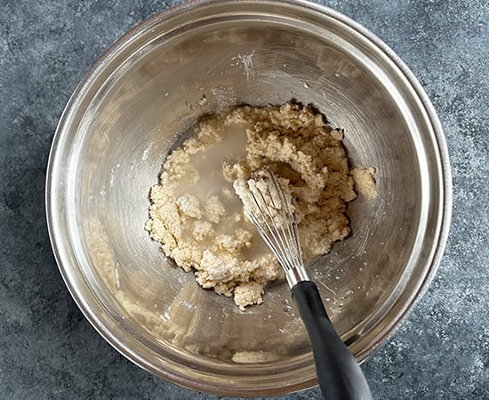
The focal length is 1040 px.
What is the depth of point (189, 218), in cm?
82.3
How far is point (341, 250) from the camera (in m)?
0.805
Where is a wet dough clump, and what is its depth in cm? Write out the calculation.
Pixel: (219, 212)
Edges: (167, 254), (340, 130)
Span in pixels = √((340 - 167)² + (254 - 130)²) = 213 px
Actual span ≈ 16.8 cm
Depth = focal length × actual span / span in pixels = 1040 × 16.8 / 213 = 82.0 cm
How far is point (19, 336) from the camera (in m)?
0.842
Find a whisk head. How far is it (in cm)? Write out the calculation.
Pixel: (275, 221)
Edges: (256, 173), (300, 281)
Span in pixels = √((300 - 256)² + (281 - 173)²) = 117 px
Actual span ≈ 9.1 cm
Depth = focal length × actual span / span in pixels = 1040 × 9.1 / 117 = 80.9 cm
